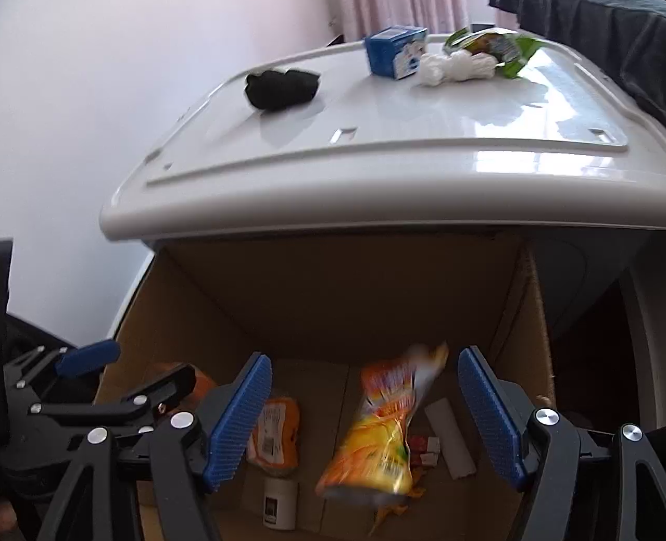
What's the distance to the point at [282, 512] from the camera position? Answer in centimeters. 34.6 centimetres
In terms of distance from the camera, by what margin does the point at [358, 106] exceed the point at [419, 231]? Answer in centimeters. 7.6 centimetres
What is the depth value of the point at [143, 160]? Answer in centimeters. 38.2 centimetres
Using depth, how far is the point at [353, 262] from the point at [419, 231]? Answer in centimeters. 6.7 centimetres
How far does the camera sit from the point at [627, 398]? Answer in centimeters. 28.1 centimetres
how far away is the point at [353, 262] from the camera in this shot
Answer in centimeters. 26.7 centimetres
